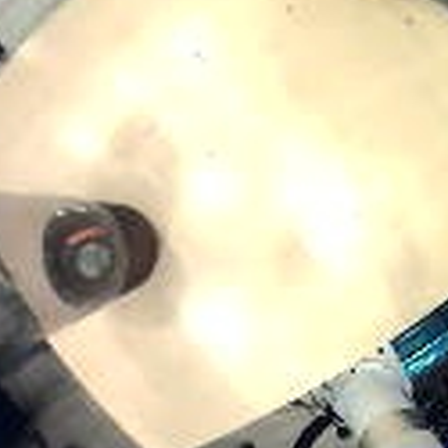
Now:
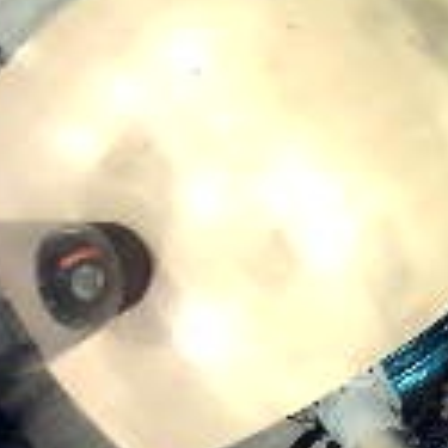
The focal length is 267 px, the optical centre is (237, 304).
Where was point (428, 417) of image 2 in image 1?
[439, 402]
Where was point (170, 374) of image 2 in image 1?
[177, 357]
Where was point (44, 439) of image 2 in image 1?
[57, 432]
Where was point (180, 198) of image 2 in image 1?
[185, 180]
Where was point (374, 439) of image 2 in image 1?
[385, 420]
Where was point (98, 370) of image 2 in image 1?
[103, 350]
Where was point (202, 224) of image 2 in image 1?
[207, 205]
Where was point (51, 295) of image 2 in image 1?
[56, 271]
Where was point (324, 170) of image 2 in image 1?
[327, 149]
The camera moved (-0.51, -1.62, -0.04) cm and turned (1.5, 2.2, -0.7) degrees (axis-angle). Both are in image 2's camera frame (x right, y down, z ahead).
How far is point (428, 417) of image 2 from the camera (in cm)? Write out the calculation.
Match in image 1: (439, 402)
Lens distortion: too large to triangulate
Depth ≈ 48.1 cm
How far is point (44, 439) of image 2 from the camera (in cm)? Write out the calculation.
Match in image 1: (57, 432)
Lens distortion: too large to triangulate
Depth ≈ 135.4 cm
